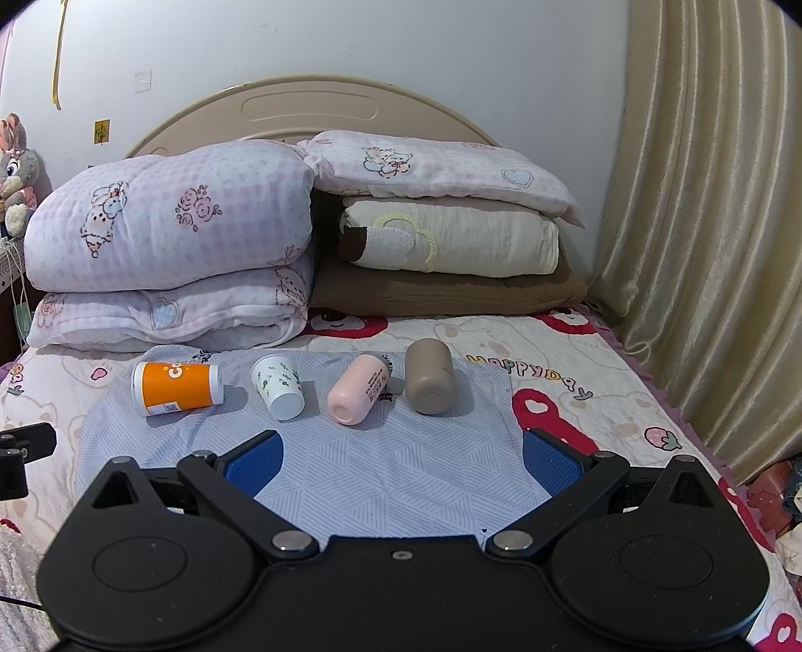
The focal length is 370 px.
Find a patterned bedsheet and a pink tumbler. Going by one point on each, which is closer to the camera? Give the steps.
Patterned bedsheet: pixel (575, 388), depth ≈ 67.5 cm
Pink tumbler: pixel (352, 397), depth ≈ 50.0 cm
Comparison: 50.0 < 67.5
Closer to the camera: pink tumbler
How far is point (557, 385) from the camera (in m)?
0.68
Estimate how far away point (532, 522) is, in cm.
6.2
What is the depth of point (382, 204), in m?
0.71
